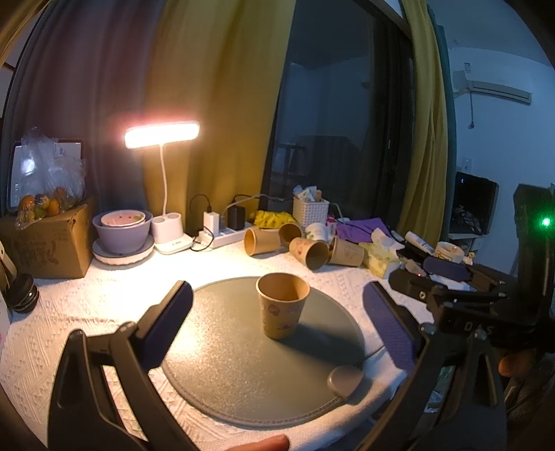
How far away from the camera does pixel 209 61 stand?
1.372ft

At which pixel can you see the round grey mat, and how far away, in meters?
(221,364), 0.222 meters

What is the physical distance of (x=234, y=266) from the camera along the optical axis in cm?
47.8

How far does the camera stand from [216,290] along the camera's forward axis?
1.226ft

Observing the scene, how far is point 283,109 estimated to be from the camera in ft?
2.487

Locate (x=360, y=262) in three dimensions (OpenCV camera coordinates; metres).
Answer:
(0.211, 0.092, 0.495)

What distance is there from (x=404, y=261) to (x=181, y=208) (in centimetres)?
60.6

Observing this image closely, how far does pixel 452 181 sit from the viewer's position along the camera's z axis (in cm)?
90.5

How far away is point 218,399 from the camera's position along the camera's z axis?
0.170 meters

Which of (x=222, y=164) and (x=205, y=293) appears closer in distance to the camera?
(x=205, y=293)

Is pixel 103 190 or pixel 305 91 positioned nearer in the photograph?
pixel 103 190

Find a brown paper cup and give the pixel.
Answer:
(282,305)

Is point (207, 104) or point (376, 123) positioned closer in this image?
point (207, 104)

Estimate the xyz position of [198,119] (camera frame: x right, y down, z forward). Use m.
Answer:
(-0.198, -0.271, 0.473)

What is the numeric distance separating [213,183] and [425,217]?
112.4 cm

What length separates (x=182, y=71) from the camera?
1.252 ft

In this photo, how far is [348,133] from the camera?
105.9 cm

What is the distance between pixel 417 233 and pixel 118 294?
132.9 cm

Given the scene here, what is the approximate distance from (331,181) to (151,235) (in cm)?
89.5
